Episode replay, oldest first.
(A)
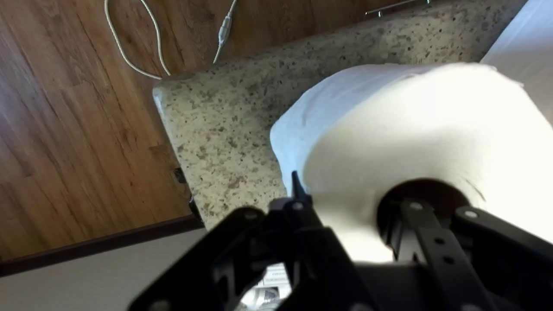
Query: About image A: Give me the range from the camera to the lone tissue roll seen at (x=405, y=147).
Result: 13.4 cm
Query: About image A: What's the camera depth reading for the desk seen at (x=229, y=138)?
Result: 26.1 cm
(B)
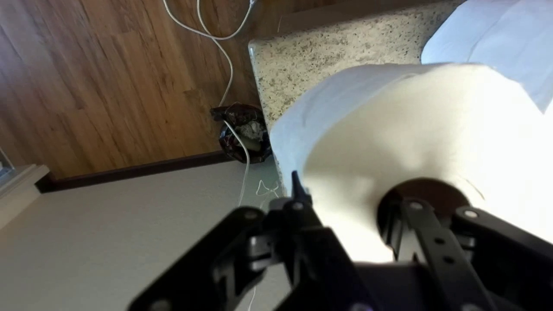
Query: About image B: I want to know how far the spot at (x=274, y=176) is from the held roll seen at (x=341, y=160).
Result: 106.8 cm
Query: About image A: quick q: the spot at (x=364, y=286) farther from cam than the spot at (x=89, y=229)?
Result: no
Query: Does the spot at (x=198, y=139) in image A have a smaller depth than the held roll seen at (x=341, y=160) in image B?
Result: no
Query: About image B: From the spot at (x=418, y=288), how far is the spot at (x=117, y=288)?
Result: 99.5 cm
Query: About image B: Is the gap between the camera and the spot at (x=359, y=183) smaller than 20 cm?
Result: yes
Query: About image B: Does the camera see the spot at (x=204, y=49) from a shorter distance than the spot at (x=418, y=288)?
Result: no
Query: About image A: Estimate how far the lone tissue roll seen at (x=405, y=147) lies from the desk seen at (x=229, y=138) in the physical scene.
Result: 15.9 cm
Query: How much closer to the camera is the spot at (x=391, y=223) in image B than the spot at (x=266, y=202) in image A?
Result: 14.3 cm
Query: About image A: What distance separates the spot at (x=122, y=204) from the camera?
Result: 129.0 cm
